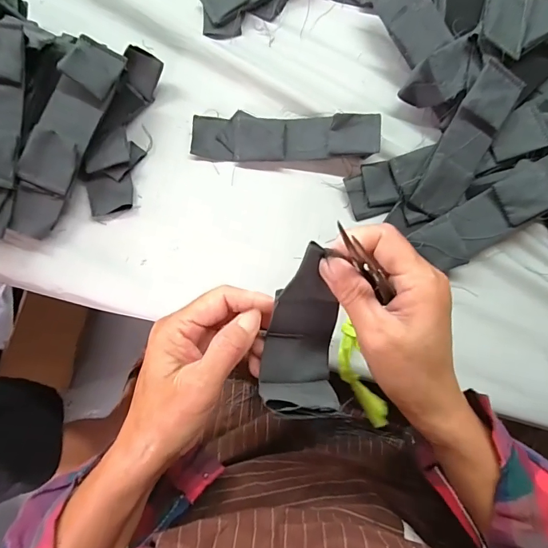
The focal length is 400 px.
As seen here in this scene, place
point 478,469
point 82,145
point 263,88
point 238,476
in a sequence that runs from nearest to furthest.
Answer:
point 478,469 < point 238,476 < point 82,145 < point 263,88

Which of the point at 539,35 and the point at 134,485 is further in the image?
the point at 539,35

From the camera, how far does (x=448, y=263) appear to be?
36.8 cm

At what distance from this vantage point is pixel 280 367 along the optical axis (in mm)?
264

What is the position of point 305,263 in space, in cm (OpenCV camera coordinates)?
(1.9, -0.6, 23.0)

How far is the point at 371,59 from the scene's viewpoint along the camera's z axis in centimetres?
44.1

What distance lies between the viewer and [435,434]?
0.754ft

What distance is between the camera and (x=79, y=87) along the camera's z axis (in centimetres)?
39.6

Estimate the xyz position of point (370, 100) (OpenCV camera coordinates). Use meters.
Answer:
(0.107, -0.190, 0.425)

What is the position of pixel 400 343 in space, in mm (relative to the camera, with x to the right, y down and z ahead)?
(70, 38, 214)

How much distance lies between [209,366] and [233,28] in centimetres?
40.5

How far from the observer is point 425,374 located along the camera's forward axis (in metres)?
0.217

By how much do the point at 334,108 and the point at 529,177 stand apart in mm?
207

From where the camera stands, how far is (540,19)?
0.370m

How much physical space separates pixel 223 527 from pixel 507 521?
0.170m

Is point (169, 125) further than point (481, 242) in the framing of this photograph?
Yes

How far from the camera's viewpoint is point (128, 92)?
0.434 meters

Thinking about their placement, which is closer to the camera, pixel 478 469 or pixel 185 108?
pixel 478 469

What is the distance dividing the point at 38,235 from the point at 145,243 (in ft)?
0.328

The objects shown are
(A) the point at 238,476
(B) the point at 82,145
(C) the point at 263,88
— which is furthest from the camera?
(C) the point at 263,88

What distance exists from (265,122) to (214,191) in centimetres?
9.0

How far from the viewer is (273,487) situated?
0.345 meters

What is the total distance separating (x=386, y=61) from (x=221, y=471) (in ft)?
1.494
